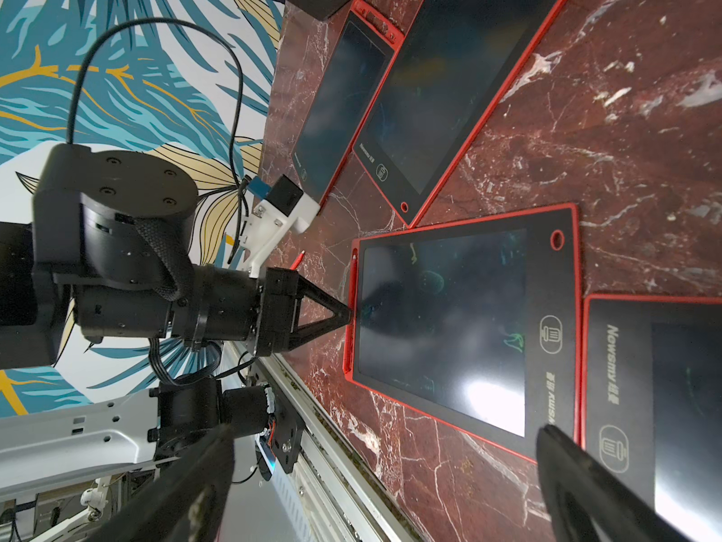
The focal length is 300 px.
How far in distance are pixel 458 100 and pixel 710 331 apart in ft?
0.680

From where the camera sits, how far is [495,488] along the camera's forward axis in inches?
7.74

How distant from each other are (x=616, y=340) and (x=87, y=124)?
0.746 m

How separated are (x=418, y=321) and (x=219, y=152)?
0.583 metres

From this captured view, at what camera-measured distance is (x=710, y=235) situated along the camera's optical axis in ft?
0.411

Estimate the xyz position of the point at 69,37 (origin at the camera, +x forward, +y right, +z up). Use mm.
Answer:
(503, -452, 339)

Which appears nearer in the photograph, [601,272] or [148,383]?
[601,272]

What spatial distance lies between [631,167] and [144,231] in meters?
0.264

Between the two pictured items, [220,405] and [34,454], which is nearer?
[34,454]

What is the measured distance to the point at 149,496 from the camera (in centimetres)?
7.1

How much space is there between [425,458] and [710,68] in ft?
0.916

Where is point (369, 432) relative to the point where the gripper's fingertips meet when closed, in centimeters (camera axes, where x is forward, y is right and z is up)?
(20.8, 0.2, -9.9)

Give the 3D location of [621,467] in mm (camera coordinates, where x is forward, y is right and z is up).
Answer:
(142, 130, -91)

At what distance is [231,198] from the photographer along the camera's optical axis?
679mm

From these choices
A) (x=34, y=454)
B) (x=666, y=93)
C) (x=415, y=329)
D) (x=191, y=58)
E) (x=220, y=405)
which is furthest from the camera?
(x=191, y=58)

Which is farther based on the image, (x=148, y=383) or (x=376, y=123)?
(x=148, y=383)

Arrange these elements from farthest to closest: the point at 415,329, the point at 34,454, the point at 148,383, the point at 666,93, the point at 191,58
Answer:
the point at 148,383, the point at 191,58, the point at 34,454, the point at 415,329, the point at 666,93

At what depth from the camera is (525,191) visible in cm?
19.5

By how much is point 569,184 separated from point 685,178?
0.050m

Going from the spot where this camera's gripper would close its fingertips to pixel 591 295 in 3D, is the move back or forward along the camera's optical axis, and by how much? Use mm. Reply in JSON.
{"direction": "forward", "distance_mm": 62}

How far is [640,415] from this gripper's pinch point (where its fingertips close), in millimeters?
136

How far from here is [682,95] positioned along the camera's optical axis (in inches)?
5.34

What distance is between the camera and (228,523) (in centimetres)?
58.2

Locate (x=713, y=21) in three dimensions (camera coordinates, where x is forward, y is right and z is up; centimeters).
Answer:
(12.8, 16.5, 10.8)

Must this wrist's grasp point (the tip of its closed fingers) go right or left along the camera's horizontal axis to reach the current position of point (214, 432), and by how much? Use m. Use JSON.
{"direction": "left", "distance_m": 0.049}

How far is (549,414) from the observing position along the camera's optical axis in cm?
17.0

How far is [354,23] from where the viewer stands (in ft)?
1.243
